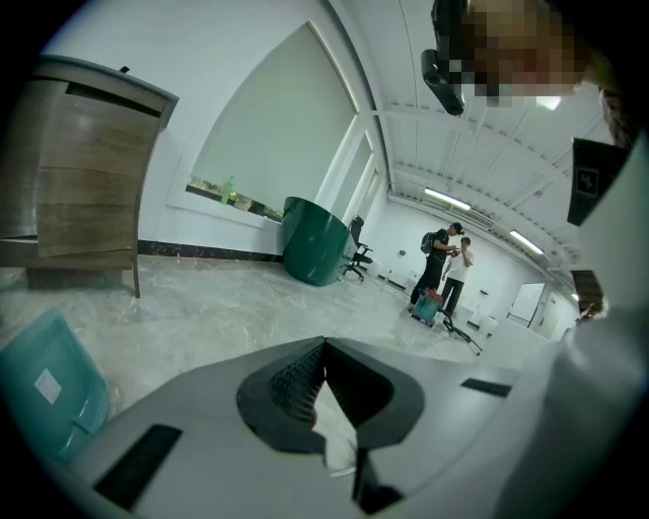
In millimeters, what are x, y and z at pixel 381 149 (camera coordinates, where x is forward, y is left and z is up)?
(2867, -1336, 2536)

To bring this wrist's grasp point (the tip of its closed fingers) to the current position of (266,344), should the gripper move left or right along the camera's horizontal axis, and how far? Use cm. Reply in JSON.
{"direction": "left", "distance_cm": 24.3}

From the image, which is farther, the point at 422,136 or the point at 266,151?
the point at 422,136

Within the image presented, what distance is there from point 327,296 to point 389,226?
4108mm

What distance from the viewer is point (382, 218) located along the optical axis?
4695 mm

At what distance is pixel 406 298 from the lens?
121.92 inches

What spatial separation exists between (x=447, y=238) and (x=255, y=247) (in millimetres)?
3069

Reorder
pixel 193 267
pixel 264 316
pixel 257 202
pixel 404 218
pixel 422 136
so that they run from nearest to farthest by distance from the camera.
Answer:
pixel 264 316 < pixel 193 267 < pixel 257 202 < pixel 422 136 < pixel 404 218

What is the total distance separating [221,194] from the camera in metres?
1.113

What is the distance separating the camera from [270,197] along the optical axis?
1513mm

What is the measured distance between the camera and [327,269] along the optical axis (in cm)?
145.3

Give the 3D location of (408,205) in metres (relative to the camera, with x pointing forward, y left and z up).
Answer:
(4.287, -2.693, 1.783)

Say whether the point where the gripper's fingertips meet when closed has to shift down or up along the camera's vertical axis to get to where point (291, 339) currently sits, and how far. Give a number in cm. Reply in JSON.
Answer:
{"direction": "down", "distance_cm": 31.5}

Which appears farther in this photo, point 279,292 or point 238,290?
point 279,292

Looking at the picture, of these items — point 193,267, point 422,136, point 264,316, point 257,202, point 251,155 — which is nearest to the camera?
point 264,316

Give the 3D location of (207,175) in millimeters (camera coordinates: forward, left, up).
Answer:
(921, 883, 662)

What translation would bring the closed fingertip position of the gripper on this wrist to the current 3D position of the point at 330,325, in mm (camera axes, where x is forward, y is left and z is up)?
(814, -40, -352)

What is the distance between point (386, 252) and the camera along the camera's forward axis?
183.81 inches

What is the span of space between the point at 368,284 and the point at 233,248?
245.7cm

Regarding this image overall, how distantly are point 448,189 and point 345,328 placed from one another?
396.5 centimetres

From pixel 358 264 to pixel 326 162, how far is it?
199.5cm

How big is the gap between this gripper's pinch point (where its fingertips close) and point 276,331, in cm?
67.0

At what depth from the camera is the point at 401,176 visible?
3556 millimetres

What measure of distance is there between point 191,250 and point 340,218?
2.565 m

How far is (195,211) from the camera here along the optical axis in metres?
0.839

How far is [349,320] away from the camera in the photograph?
109.2 cm

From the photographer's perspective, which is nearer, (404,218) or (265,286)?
(265,286)
